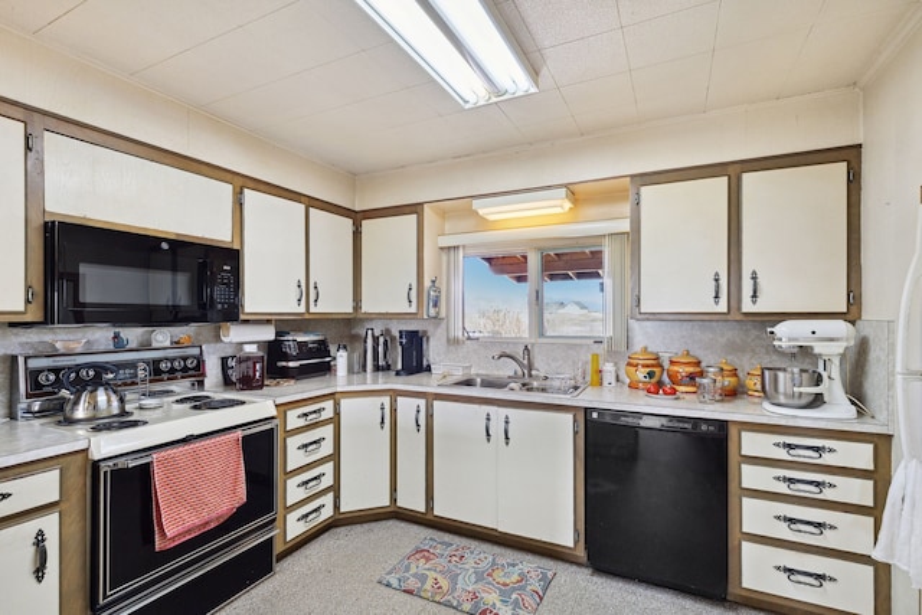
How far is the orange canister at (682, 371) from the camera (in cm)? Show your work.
Edges: (685, 349), (685, 393)
True span ≈ 25.0 cm
Span in the image = 393 - 349 = 44 px
Focal length ≈ 450 px
Distance = focal length · true span / span in the image = 450 · 25.0 / 44 = 255.7 cm
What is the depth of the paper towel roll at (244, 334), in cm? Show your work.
Edges: (219, 332), (275, 332)
True span ≈ 34.9 cm
Span in the image = 275 - 219 = 56 px
Distance = focal length · true span / span in the image = 450 · 34.9 / 56 = 280.4 cm
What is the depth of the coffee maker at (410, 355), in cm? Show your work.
Edges: (412, 329), (412, 374)
True span ≈ 34.2 cm
Span in the image = 374 - 329 = 45 px
Distance = focal length · true span / span in the image = 450 · 34.2 / 45 = 342.0 cm
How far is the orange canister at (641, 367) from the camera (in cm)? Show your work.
Edges: (643, 346), (643, 389)
True span ≈ 25.5 cm
Span in the image = 389 - 346 = 43 px
Distance = focal length · true span / span in the image = 450 · 25.5 / 43 = 266.9 cm
